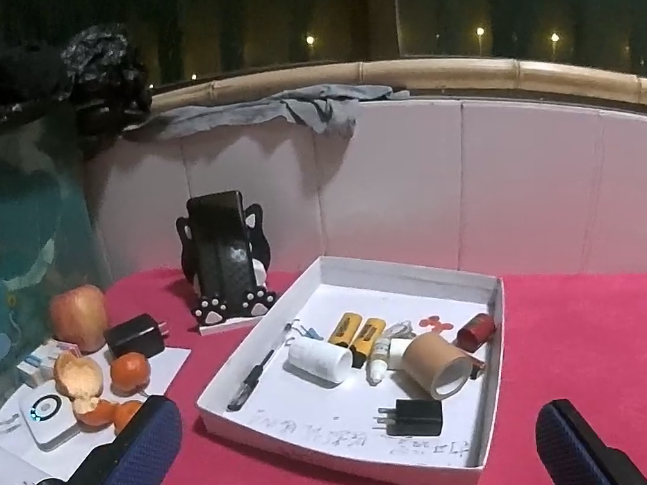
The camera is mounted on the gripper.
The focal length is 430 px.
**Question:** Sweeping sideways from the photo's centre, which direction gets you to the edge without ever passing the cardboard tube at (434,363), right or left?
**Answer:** Left.

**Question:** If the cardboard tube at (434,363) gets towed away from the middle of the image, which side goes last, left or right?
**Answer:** Left.

